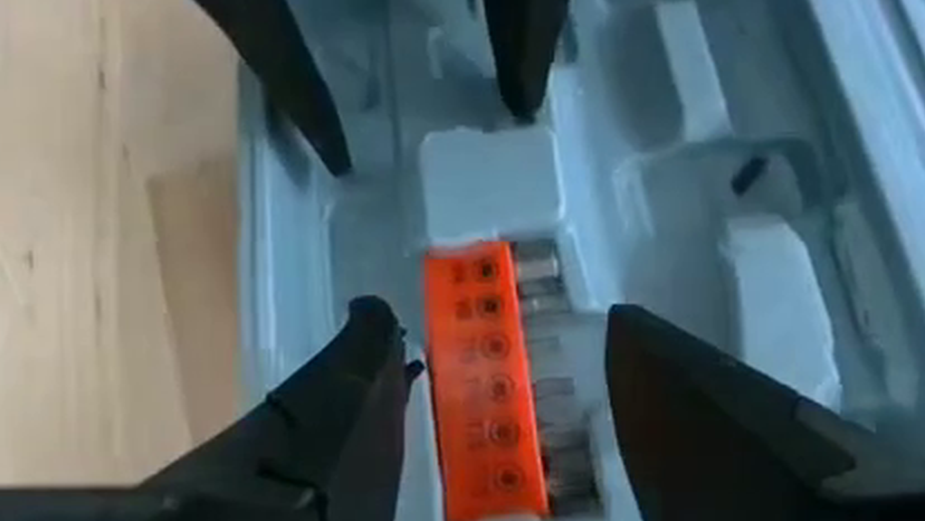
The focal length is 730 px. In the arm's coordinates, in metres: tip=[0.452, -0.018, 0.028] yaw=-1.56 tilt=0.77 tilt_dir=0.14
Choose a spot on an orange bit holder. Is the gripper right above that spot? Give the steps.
Orange bit holder: at (483, 379)
Going straight down, the gripper lands at: (520, 363)
Gap right in the picture ≈ -0.006 m
Gap up in the picture ≈ -0.002 m
Picture right, in the arm's axes = (cos(yaw), sin(yaw)) = (cos(-1.56), sin(-1.56)) = (0.011, -1.000)
Picture up, in the arm's axes = (-sin(yaw), cos(yaw)) = (1.000, 0.011)
Move = gap right × picture right + gap up × picture up = -0.006 × (0.011, -1.000) + (-0.002) × (1.000, 0.011) = (-0.002, 0.006) m
New position = tip + move = (0.452, -0.018) + (-0.002, 0.006) = (0.450, -0.012) m
Length of the move = √((-0.002)² + 0.006²) = 0.006 m
Lined up (within 0.02 m)? 0.006 < 0.02, so yes
